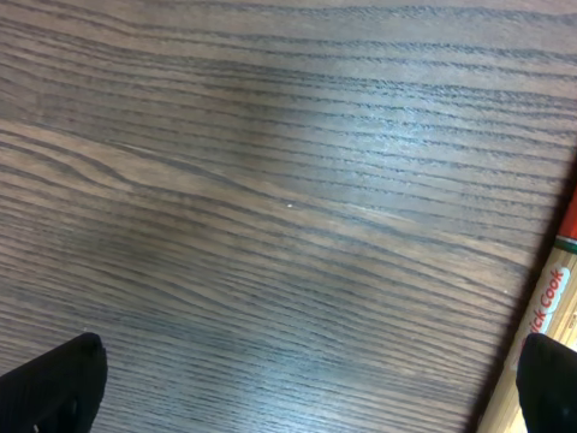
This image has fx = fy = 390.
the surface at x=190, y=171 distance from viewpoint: 17.2 cm.
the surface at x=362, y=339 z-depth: 18.3 cm.
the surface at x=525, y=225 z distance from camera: 17.3 cm.
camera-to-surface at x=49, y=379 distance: 7.5 cm.
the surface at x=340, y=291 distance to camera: 17.9 cm.
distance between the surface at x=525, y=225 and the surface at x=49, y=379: 18.5 cm.
